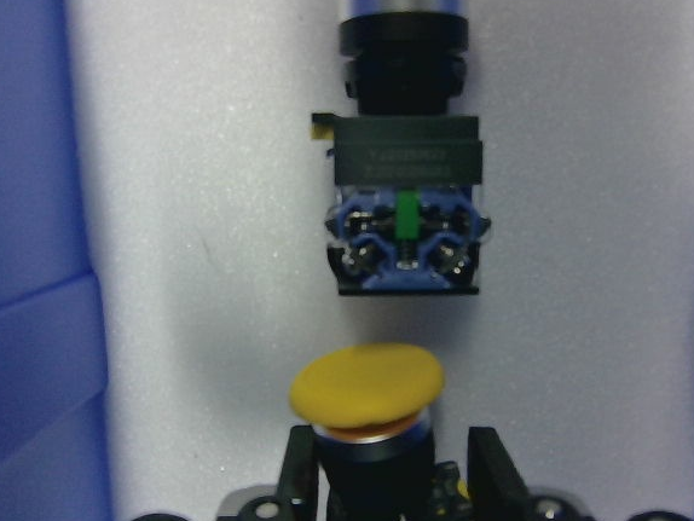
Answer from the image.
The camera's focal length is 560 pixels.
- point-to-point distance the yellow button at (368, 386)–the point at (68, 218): 8.8 cm.
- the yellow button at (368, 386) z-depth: 13.4 cm.
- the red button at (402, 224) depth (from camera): 12.4 cm.
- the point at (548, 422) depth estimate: 16.3 cm.
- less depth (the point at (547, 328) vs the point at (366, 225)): The point at (366, 225).
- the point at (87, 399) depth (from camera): 15.0 cm.
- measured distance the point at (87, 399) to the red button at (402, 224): 9.6 cm.
